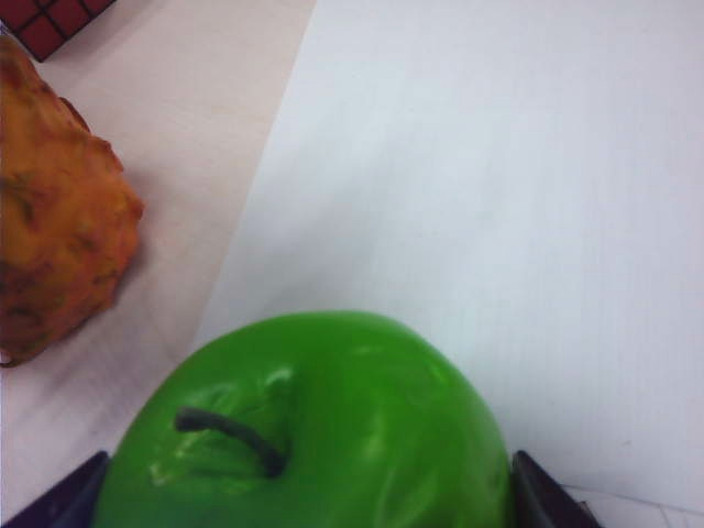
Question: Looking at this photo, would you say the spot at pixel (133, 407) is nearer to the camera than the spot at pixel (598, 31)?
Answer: yes

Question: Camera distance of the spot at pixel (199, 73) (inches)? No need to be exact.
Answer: 10 inches

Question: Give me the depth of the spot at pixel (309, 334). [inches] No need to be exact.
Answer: 4 inches

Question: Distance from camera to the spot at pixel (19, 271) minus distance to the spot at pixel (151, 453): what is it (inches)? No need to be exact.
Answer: 2 inches

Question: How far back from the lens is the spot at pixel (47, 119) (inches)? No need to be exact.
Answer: 6 inches

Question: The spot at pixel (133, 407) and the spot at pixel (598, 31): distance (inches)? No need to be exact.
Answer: 9 inches

